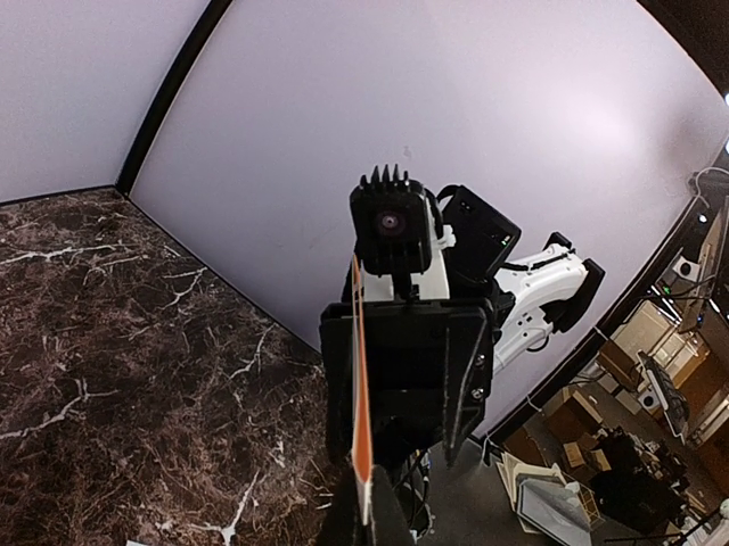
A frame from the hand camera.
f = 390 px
Depth to the spot at x=467, y=68, please.
Looks like 0.611 meters.

Depth to the spot at x=226, y=64, please.
Looks like 0.696 meters.

Depth to the spot at x=52, y=60, please.
Looks like 0.415 meters.

